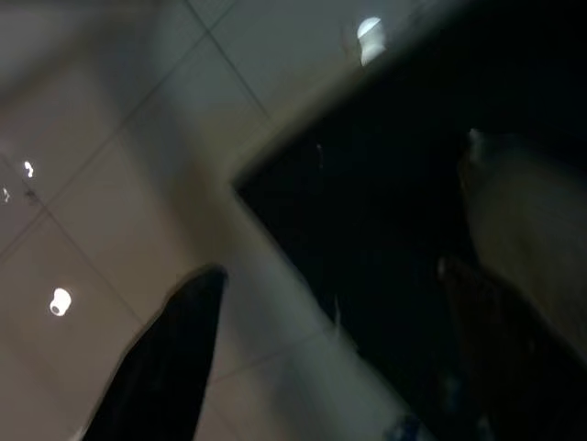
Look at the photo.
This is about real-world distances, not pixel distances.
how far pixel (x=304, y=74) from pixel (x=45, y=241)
802 mm
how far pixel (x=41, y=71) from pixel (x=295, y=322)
815 mm
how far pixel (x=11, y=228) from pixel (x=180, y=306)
1177 mm
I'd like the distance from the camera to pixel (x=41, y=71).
851 mm
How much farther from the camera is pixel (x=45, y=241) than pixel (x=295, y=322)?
140 mm
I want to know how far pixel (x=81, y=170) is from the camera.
887 mm
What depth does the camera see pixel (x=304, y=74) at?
689 mm
